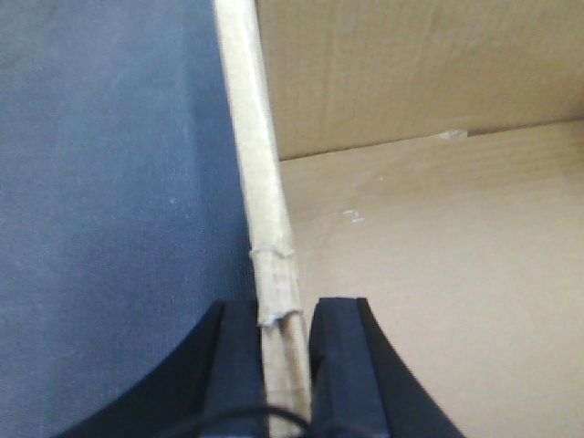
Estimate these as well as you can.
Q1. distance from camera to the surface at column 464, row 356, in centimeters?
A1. around 27.3 cm

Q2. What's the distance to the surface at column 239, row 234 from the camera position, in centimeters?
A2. around 34.8 cm

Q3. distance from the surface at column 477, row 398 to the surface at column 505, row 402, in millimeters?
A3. around 16 mm

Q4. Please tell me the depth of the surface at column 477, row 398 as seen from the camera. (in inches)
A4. around 10.3 in

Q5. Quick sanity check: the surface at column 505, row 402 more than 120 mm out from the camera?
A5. yes

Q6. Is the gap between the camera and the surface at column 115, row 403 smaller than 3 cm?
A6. no

